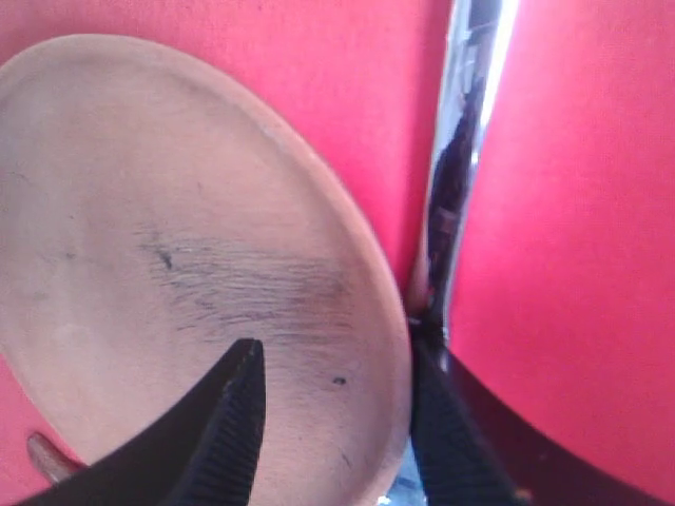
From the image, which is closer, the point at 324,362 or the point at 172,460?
the point at 172,460

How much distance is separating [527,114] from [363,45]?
0.033 metres

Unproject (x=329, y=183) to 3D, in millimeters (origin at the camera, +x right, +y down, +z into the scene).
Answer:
(-1, -10, 110)

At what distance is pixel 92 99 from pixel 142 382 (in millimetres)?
82

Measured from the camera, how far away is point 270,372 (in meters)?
0.134

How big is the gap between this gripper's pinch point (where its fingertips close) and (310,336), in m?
0.012

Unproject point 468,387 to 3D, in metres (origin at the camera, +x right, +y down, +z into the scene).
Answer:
(0.024, 0.028, 0.093)

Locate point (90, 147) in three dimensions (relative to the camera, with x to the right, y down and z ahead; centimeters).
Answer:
(-6.1, -2.1, 13.1)

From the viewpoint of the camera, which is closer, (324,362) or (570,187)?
(570,187)

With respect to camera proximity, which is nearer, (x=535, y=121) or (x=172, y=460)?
(x=172, y=460)

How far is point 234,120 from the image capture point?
0.113m

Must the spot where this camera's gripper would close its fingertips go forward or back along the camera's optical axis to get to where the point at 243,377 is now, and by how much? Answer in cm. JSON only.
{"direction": "back", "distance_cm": 2.4}

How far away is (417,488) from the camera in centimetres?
12.7

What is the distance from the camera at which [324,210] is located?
0.112 m

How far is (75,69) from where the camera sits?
124mm

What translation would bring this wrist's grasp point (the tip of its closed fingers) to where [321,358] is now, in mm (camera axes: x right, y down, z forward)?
(-5, -3, 5)

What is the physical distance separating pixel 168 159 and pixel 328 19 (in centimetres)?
5.0

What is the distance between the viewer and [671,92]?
83 mm

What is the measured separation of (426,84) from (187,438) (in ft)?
0.239

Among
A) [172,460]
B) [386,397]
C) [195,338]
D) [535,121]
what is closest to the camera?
[172,460]

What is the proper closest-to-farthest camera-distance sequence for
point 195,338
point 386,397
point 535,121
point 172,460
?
point 172,460
point 535,121
point 386,397
point 195,338

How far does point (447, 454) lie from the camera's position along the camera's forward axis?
9.1cm

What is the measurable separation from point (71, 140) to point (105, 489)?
9.7 centimetres

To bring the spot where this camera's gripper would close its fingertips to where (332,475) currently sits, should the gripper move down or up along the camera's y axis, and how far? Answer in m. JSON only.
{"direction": "down", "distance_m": 0.029}

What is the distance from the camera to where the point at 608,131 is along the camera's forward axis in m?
0.088

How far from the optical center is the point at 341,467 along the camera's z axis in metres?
0.133

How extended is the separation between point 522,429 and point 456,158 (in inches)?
1.92
